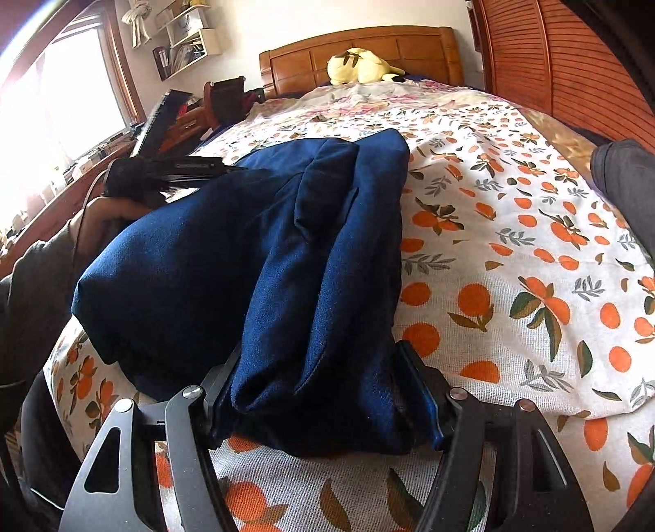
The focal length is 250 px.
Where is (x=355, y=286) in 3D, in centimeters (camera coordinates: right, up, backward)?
(1.1, -0.3, -9.7)

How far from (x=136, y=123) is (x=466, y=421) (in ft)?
7.080

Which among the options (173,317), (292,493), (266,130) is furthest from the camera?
(266,130)

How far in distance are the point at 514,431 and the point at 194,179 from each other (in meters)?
0.232

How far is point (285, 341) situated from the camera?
3.34 inches

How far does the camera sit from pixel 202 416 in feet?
0.211

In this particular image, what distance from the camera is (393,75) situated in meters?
1.070

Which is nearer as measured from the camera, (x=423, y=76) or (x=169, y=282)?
(x=169, y=282)

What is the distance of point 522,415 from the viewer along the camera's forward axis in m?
0.053

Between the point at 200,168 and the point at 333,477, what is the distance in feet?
0.712

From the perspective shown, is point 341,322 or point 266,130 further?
point 266,130

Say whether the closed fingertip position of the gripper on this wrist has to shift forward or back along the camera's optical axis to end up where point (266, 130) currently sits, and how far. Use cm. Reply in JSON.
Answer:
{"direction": "forward", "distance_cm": 69.2}

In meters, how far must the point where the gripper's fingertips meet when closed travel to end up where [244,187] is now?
0.100

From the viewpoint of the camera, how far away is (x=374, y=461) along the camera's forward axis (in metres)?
0.086

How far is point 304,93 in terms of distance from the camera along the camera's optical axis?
1.406 m

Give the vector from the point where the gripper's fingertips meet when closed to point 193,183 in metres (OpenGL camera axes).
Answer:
(-0.105, 0.110, -0.040)

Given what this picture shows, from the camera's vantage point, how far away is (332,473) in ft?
0.281

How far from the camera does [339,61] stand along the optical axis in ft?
3.571

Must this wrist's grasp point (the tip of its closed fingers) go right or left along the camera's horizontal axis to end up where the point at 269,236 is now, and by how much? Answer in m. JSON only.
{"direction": "left", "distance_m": 0.028}

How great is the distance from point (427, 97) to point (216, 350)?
49.07 inches

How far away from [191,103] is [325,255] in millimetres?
2372

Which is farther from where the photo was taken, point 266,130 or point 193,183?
point 266,130

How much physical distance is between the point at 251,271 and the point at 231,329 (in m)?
0.030

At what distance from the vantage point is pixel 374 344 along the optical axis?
9.4 centimetres

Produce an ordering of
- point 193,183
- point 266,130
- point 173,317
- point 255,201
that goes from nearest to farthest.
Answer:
point 173,317
point 255,201
point 193,183
point 266,130

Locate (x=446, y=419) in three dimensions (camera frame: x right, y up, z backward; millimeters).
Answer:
(36, -43, -62)

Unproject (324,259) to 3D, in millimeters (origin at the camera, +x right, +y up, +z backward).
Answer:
(-1, 8, -107)
